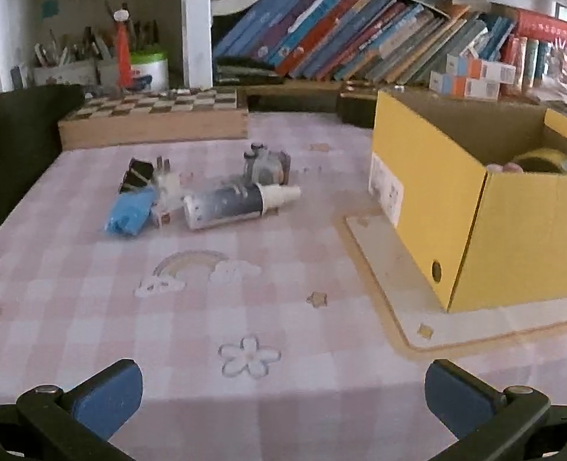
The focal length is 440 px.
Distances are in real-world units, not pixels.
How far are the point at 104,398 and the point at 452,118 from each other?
0.46m

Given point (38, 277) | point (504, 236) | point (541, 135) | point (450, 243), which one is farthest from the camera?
point (541, 135)

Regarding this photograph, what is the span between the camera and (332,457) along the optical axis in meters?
0.29

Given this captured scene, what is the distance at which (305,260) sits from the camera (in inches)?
14.70

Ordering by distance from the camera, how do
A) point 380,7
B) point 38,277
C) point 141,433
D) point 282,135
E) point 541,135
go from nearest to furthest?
1. point 141,433
2. point 38,277
3. point 541,135
4. point 282,135
5. point 380,7

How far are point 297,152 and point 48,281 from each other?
14.39 inches

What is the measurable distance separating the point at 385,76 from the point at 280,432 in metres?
0.75

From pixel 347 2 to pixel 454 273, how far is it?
25.50 inches

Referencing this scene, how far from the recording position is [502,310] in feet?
1.05

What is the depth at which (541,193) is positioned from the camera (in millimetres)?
269

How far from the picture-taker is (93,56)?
2.703 feet

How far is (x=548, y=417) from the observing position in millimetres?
76

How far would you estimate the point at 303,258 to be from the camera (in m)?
0.38

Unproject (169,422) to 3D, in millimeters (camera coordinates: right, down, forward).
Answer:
(-73, 121, 255)

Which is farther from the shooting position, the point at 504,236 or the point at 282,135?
the point at 282,135

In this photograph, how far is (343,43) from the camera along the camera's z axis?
2.606ft

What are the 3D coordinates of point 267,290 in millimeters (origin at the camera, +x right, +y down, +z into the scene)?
(-13, 46, 338)

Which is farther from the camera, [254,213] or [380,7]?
[380,7]

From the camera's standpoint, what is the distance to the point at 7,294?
0.32m

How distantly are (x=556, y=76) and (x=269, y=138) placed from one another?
67.4 cm

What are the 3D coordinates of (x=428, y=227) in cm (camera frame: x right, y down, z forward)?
(11.7, -0.4, 34.4)

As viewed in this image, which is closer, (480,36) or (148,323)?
(148,323)

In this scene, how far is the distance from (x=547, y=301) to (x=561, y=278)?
0.02 m
